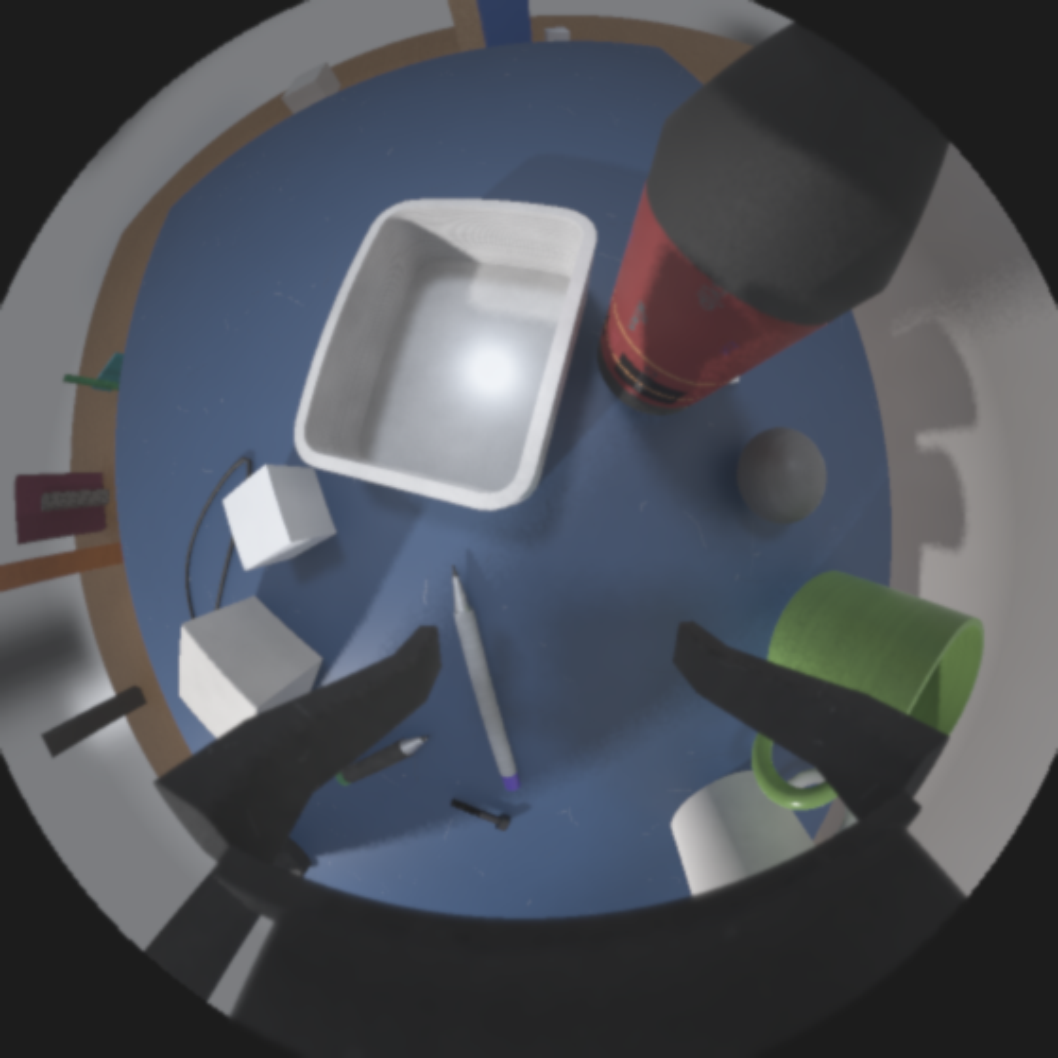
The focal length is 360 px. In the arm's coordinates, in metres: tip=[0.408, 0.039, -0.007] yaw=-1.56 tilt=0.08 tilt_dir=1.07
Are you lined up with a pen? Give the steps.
Pen: pixel (482, 684)
Spot straight below the gripper: (558, 593)
Offset right in the image ≈ -0.032 m
Offset up in the image ≈ -0.042 m
Image right, in the arm's axes = (cos(yaw), sin(yaw)) = (cos(-1.56), sin(-1.56)) = (0.011, -1.000)
Image up, in the arm's axes = (-sin(yaw), cos(yaw)) = (1.000, 0.011)
Move = offset right * image right + offset up * image up = -0.032 * (0.011, -1.000) + (-0.042) * (1.000, 0.011) = (-0.042, 0.032) m
New position = tip + move = (0.408, 0.039) + (-0.042, 0.032) = (0.366, 0.071) m
Distance to move = sqrt((-0.042)^2 + 0.032^2) = 0.053 m
Lined up (within 0.02 m)? 0.053 >= 0.02, so no
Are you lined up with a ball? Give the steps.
Ball: pixel (781, 475)
Spot straight below the gripper: (558, 593)
Offset right in the image ≈ 0.080 m
Offset up in the image ≈ 0.051 m
Image right, in the arm's axes = (cos(yaw), sin(yaw)) = (cos(-1.56), sin(-1.56)) = (0.011, -1.000)
Image up, in the arm's axes = (-sin(yaw), cos(yaw)) = (1.000, 0.011)
Move = offset right * image right + offset up * image up = 0.080 * (0.011, -1.000) + 0.051 * (1.000, 0.011) = (0.052, -0.079) m
New position = tip + move = (0.408, 0.039) + (0.052, -0.079) = (0.460, -0.040) m
Distance to move = sqrt(0.052^2 + (-0.079)^2) = 0.095 m
Lined up (within 0.02 m)? 0.095 >= 0.02, so no
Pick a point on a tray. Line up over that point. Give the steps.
Tray: pixel (450, 350)
Spot straight below the gripper: (558, 593)
Offset right in the image ≈ -0.047 m
Offset up in the image ≈ 0.106 m
Image right, in the arm's axes = (cos(yaw), sin(yaw)) = (cos(-1.56), sin(-1.56)) = (0.011, -1.000)
Image up, in the arm's axes = (-sin(yaw), cos(yaw)) = (1.000, 0.011)
Move = offset right * image right + offset up * image up = -0.047 * (0.011, -1.000) + 0.106 * (1.000, 0.011) = (0.105, 0.048) m
New position = tip + move = (0.408, 0.039) + (0.105, 0.048) = (0.513, 0.087) m
Distance to move = sqrt(0.105^2 + 0.048^2) = 0.115 m
Lined up to begin with (within 0.02 m)? 0.115 >= 0.02, so no
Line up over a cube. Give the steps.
Cube: pixel (278, 514)
Spot straight below the gripper: (558, 593)
Offset right in the image ≈ -0.112 m
Offset up in the image ≈ 0.036 m
Image right, in the arm's axes = (cos(yaw), sin(yaw)) = (cos(-1.56), sin(-1.56)) = (0.011, -1.000)
Image up, in the arm's axes = (-sin(yaw), cos(yaw)) = (1.000, 0.011)
Move = offset right * image right + offset up * image up = -0.112 * (0.011, -1.000) + 0.036 * (1.000, 0.011) = (0.035, 0.112) m
New position = tip + move = (0.408, 0.039) + (0.035, 0.112) = (0.443, 0.151) m
Distance to move = sqrt(0.035^2 + 0.112^2) = 0.117 m
Lined up to begin with (within 0.02 m)? 0.117 >= 0.02, so no
